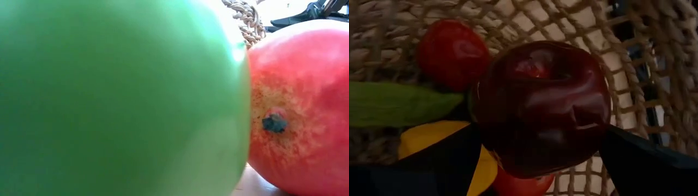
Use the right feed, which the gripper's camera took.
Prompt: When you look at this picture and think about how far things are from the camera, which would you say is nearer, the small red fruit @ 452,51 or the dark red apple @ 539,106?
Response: the dark red apple

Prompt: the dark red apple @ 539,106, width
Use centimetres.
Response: 6.6 cm

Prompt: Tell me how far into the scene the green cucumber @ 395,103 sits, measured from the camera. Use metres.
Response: 0.144 m

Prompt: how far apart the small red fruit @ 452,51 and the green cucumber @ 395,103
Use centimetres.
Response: 6.2 cm

